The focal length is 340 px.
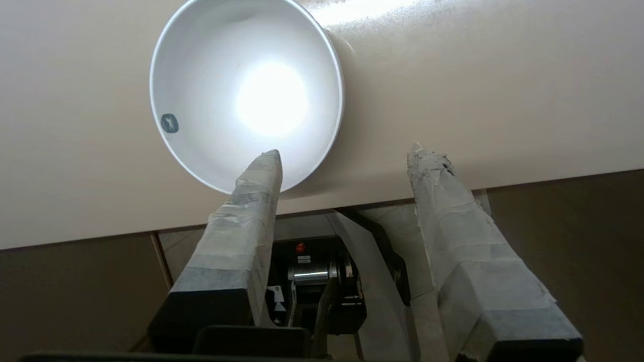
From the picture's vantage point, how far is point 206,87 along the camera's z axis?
0.220 meters

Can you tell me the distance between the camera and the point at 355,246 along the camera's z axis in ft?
3.319

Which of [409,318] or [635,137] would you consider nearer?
[635,137]

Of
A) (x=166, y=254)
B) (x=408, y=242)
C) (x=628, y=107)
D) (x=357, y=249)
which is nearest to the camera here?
(x=628, y=107)

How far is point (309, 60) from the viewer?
21.5cm

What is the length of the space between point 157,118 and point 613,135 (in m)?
0.268

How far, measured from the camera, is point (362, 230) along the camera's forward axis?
3.308ft

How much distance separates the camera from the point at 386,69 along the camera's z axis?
0.213 metres

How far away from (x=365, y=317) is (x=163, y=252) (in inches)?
37.47

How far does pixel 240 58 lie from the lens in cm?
22.0

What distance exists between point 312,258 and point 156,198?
844 millimetres

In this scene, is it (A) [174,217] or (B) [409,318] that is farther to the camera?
(B) [409,318]

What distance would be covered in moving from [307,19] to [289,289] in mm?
1072

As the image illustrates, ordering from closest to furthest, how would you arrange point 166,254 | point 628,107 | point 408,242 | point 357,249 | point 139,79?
point 628,107
point 139,79
point 357,249
point 408,242
point 166,254

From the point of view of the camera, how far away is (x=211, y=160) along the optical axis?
21.6 cm

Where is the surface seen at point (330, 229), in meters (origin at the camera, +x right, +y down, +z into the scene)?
(0.025, 0.143, 1.015)

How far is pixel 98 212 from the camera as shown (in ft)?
0.945

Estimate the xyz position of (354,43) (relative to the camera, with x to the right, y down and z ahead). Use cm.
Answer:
(2.0, -8.6, 21.2)

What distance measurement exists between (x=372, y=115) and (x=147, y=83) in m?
0.165

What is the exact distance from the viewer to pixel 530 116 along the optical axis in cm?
20.4

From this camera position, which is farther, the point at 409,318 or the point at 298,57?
the point at 409,318

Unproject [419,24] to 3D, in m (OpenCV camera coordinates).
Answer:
(0.058, -0.093, 0.202)

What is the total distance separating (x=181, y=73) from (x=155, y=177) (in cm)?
9.9
